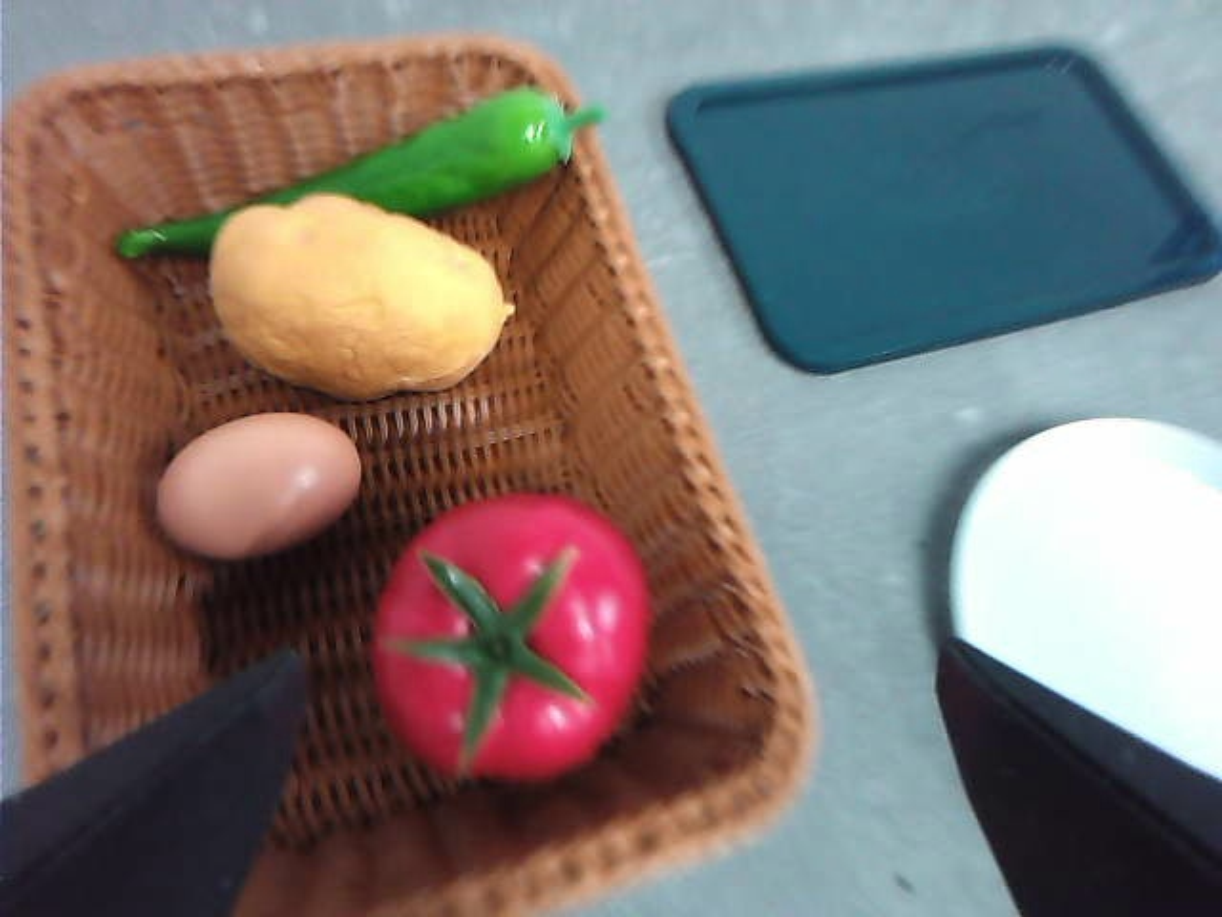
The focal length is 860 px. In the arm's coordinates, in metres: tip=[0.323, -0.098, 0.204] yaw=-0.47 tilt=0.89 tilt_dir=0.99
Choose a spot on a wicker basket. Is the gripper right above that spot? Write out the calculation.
Wicker basket: at (707, 476)
Spot straight below the gripper: (564, 810)
Gap right in the image ≈ 0.041 m
Gap up in the image ≈ 0.095 m
Image right, in the arm's axes = (cos(yaw), sin(yaw)) = (cos(-0.47), sin(-0.47)) = (0.892, -0.453)
Image up, in the arm's axes = (-sin(yaw), cos(yaw)) = (0.453, 0.892)
Move = gap right · image right + gap up · image up = 0.041 · (0.892, -0.453) + 0.095 · (0.453, 0.892) = (0.080, 0.066) m
Target = tip + move = (0.323, -0.098) + (0.080, 0.066) = (0.403, -0.032) m
Length of the move = √(0.080² + 0.066²) = 0.104 m
Lined up (within 0.02 m)? 0.104 ≥ 0.02, so no
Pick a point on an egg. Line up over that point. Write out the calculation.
Egg: at (258, 484)
Spot straight below the gripper: (564, 810)
Gap right in the image ≈ -0.095 m
Gap up in the image ≈ 0.088 m
Image right, in the arm's axes = (cos(yaw), sin(yaw)) = (cos(-0.47), sin(-0.47)) = (0.892, -0.453)
Image up, in the arm's axes = (-sin(yaw), cos(yaw)) = (0.453, 0.892)
Move = gap right · image right + gap up · image up = -0.095 · (0.892, -0.453) + 0.088 · (0.453, 0.892) = (-0.045, 0.122) m
Target = tip + move = (0.323, -0.098) + (-0.045, 0.122) = (0.278, 0.024) m
Length of the move = √((-0.045)² + 0.122²) = 0.130 m
Lined up before moving (within 0.02 m)? 0.130 ≥ 0.02, so no
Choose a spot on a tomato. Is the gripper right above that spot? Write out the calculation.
Tomato: at (510, 635)
Spot straight below the gripper: (564, 810)
Gap right in the image ≈ -0.017 m
Gap up in the image ≈ 0.036 m
Image right, in the arm's axes = (cos(yaw), sin(yaw)) = (cos(-0.47), sin(-0.47)) = (0.892, -0.453)
Image up, in the arm's axes = (-sin(yaw), cos(yaw)) = (0.453, 0.892)
Move = gap right · image right + gap up · image up = -0.017 · (0.892, -0.453) + 0.036 · (0.453, 0.892) = (0.001, 0.040) m
Target = tip + move = (0.323, -0.098) + (0.001, 0.040) = (0.324, -0.058) m
Length of the move = √(0.001² + 0.040²) = 0.040 m
Lined up (within 0.02 m)? 0.040 ≥ 0.02, so no
